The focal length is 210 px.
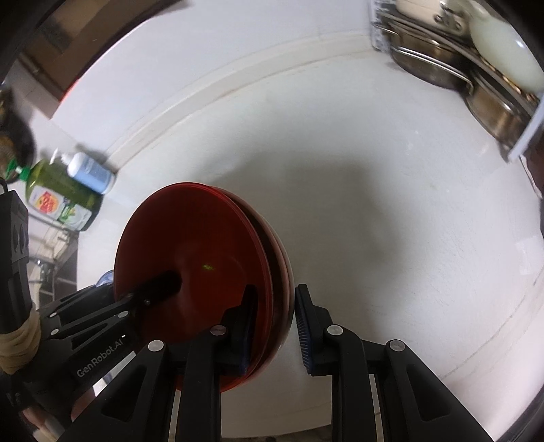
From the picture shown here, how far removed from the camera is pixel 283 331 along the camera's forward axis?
0.098 metres

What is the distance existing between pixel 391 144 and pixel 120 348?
33.4 centimetres

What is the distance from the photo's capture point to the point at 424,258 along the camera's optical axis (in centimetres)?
18.0

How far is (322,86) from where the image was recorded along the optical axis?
0.985 feet

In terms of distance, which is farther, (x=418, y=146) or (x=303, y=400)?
(x=418, y=146)

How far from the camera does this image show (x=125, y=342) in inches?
3.04

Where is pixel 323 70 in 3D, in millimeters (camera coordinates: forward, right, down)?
(318, 98, -329)

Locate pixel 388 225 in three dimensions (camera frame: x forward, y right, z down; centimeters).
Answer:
(20.3, 12.2, -0.9)

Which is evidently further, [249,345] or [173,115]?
[173,115]

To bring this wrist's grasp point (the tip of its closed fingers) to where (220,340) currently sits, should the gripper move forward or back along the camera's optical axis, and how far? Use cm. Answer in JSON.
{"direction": "back", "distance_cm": 5.8}

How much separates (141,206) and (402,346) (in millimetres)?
165

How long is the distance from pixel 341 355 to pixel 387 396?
0.081 feet

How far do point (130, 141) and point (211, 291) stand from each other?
0.433 metres

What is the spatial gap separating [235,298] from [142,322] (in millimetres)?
75

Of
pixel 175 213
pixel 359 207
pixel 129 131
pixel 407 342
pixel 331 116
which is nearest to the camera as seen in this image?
pixel 175 213

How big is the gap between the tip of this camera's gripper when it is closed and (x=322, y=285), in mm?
89

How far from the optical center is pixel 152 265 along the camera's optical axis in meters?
0.143

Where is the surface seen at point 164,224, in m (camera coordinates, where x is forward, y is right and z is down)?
(0.138, -0.081, -0.007)

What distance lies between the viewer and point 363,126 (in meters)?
0.251

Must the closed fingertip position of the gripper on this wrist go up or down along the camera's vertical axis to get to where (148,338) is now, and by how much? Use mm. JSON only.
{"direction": "down", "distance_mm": 39}

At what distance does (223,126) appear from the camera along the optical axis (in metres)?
0.326

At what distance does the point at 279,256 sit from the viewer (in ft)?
0.331

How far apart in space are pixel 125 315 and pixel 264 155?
0.253 metres

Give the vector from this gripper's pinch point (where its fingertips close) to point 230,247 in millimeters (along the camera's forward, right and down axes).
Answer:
(18, -33, -28)

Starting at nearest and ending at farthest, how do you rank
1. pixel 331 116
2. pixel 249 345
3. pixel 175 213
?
pixel 249 345, pixel 175 213, pixel 331 116

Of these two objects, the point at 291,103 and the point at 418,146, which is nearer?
the point at 418,146

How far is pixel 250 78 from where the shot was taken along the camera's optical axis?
34.3cm
